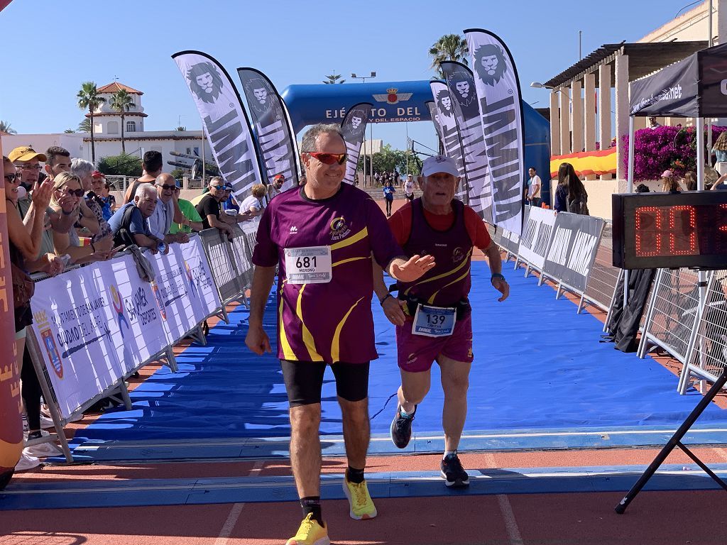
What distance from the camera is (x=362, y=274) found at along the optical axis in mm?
4363

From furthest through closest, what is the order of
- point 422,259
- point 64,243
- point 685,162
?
point 685,162 > point 64,243 > point 422,259

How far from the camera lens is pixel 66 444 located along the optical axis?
5723mm

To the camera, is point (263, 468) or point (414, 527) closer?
point (414, 527)

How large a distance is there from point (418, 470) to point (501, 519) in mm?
1007

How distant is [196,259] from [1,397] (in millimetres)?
6535

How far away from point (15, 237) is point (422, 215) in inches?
99.6

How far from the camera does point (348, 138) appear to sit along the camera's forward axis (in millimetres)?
25047

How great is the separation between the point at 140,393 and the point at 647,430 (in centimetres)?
451

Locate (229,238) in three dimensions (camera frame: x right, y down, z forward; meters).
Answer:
(-2.13, -0.54, 13.52)

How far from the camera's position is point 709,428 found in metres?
5.98

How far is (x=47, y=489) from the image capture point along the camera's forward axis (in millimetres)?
5113

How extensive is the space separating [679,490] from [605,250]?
1285cm

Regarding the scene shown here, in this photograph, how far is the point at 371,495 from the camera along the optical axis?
4809mm

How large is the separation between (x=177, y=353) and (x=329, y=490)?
5.63 meters

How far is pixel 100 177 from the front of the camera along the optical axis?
9.84 meters

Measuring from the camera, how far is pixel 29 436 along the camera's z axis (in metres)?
5.81

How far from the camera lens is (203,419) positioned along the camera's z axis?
22.7 feet

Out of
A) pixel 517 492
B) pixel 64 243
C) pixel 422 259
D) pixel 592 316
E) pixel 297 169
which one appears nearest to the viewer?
pixel 422 259

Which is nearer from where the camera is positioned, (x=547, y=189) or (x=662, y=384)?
(x=662, y=384)

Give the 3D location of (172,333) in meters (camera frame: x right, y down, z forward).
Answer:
(-2.07, 0.67, 9.27)

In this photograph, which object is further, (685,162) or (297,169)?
(685,162)

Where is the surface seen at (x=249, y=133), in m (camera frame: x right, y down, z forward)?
(-2.25, -2.75, 16.78)
